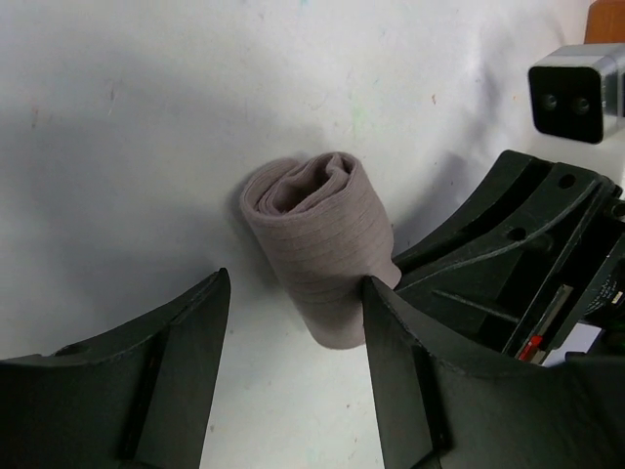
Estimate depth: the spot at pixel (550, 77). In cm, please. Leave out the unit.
19.3

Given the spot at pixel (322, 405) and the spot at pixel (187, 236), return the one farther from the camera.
spot at pixel (322, 405)

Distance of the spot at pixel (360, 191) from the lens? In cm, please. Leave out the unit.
13.6

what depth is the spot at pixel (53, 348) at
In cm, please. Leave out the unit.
12.2

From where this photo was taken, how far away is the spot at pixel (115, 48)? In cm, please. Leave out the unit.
10.8

